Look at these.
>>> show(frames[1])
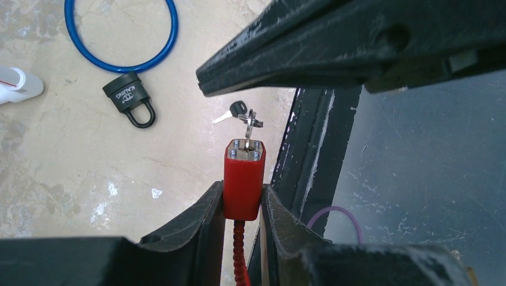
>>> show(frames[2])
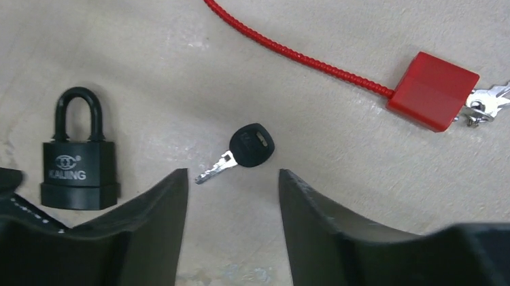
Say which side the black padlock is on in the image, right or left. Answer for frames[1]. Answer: left
